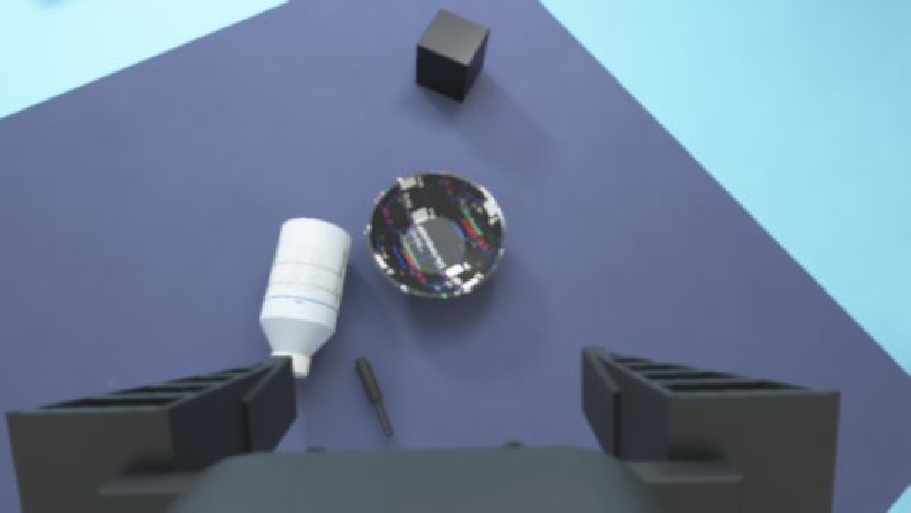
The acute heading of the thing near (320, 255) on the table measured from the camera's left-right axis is 85°.
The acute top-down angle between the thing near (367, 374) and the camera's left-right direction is 65°.
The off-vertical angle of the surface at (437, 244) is 90°.
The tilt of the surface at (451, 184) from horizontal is 48°.
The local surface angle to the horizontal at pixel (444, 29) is 0°.
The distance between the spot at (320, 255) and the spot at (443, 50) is 246 mm.
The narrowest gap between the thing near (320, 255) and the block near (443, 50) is 206 mm.
